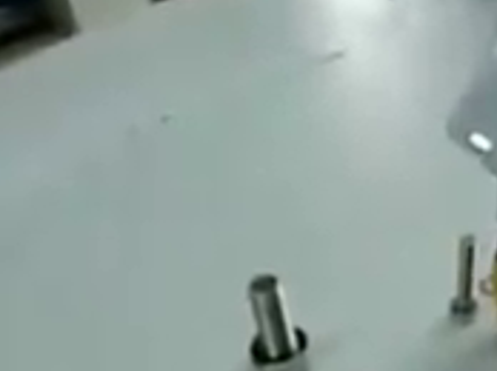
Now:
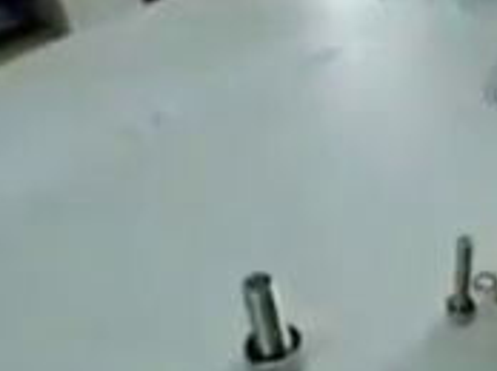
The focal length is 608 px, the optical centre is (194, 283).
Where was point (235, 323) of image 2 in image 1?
[241, 326]
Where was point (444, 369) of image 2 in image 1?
out of view
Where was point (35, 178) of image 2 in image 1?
[42, 178]
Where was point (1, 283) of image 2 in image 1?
[7, 284]
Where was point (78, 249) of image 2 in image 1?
[84, 250]
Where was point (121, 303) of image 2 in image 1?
[126, 305]
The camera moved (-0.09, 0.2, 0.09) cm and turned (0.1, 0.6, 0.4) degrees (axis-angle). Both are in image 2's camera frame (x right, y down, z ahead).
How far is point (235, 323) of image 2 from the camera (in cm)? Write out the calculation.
In image 1: (241, 326)
Lens distortion: small
Without the rotation = (241, 326) rotated by (-0.1, -0.6, -0.4) degrees = (235, 327)
Shift in y = 327 − 323 = 4 px, too small to triangulate
Depth ≈ 41.5 cm
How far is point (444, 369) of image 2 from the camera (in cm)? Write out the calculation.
In image 1: out of view, so can't triangulate
Depth ≈ 33.8 cm
